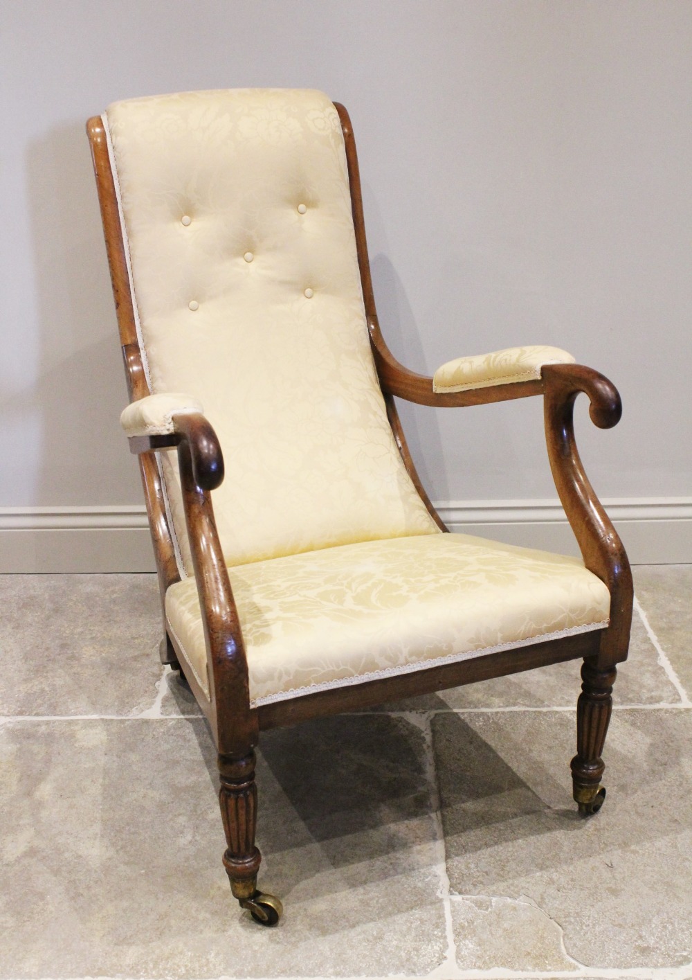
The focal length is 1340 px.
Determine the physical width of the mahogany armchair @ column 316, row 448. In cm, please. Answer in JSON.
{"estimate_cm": 64.7}
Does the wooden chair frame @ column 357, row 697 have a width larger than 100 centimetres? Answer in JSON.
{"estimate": false}
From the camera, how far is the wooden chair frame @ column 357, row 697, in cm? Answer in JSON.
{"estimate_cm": 165.6}
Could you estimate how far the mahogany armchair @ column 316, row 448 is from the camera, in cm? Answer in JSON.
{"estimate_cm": 203.0}
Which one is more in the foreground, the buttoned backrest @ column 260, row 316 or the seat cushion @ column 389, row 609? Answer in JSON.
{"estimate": "seat cushion"}
